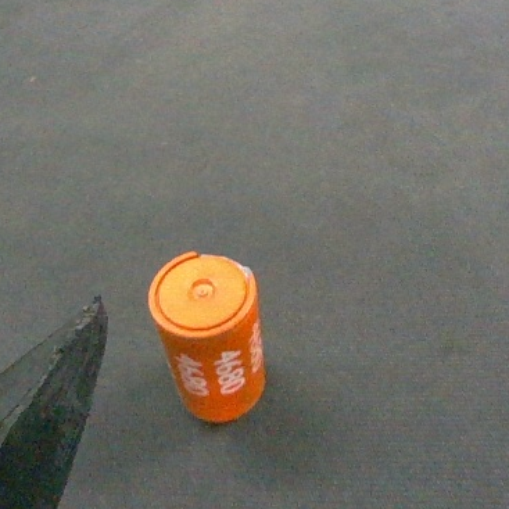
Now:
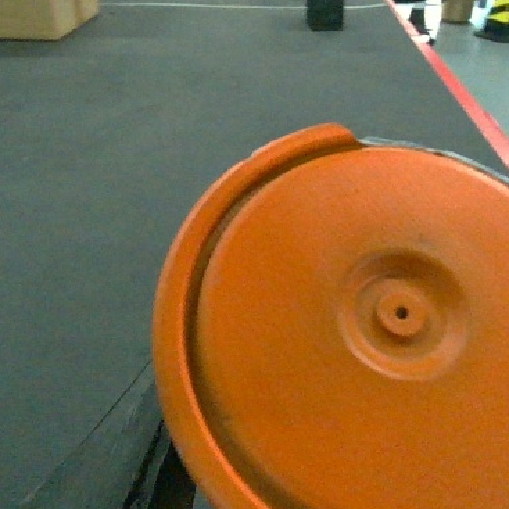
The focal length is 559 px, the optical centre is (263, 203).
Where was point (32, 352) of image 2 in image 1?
hidden
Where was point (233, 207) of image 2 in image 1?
moved
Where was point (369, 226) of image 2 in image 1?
out of view
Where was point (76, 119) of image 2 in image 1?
[93, 22]
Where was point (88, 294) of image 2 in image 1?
[137, 283]
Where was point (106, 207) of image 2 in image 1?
[145, 145]
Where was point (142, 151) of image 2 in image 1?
[182, 62]
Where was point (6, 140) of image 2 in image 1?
[6, 54]
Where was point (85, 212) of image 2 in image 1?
[118, 154]
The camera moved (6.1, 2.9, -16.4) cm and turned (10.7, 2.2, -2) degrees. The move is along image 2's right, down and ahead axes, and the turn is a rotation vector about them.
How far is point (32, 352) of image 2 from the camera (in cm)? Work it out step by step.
Same point in image 1: hidden, so can't triangulate
Estimated depth ≈ 43.4 cm
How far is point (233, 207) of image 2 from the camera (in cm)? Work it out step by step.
Same point in image 1: it moved, so can't triangulate
Estimated depth ≈ 7.1 cm
